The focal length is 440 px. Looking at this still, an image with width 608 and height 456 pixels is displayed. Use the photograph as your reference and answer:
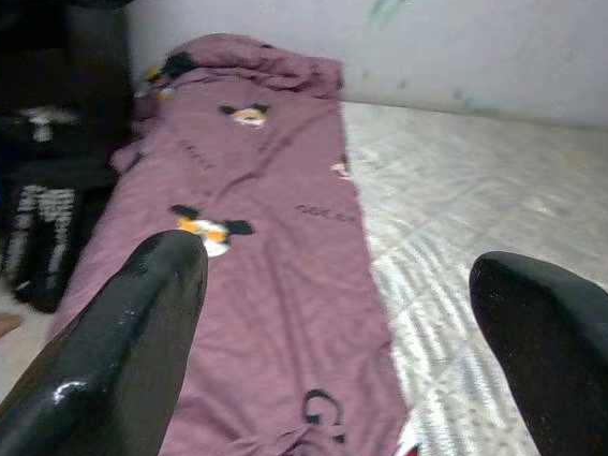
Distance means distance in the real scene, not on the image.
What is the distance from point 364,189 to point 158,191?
0.398 m

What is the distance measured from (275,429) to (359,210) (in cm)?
45.3

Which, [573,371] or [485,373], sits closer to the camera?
[573,371]

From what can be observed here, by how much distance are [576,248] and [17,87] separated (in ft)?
3.767

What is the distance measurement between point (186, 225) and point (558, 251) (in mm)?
665

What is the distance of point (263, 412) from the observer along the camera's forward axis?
1.442 feet

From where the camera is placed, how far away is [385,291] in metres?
0.647

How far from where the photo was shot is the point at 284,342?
20.56 inches

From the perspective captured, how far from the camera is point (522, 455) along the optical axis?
0.458 m

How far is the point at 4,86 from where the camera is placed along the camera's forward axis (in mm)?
893

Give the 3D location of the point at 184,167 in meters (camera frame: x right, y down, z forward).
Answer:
(-0.222, -0.112, 0.822)

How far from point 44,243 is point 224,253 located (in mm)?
542

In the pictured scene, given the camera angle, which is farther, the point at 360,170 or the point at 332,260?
the point at 360,170

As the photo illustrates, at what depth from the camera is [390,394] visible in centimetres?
46.9

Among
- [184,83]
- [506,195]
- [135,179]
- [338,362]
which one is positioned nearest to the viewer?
[338,362]

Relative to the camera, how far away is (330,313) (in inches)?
22.28

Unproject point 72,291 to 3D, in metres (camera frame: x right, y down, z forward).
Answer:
(-0.306, 0.084, 0.579)

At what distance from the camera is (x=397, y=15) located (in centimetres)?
121.9

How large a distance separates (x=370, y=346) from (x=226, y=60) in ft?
3.016

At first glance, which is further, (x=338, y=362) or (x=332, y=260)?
(x=332, y=260)

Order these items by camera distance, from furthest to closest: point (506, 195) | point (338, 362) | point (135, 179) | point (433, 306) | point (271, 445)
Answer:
point (506, 195), point (135, 179), point (433, 306), point (338, 362), point (271, 445)

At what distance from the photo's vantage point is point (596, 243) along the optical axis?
2.726 ft

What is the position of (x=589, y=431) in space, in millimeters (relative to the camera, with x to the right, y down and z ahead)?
(42, 30, 62)
